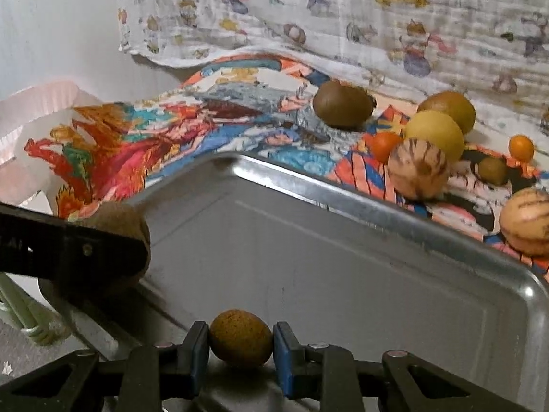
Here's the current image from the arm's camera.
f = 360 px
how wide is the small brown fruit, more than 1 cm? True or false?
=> true
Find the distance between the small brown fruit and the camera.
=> roughly 13.7 cm
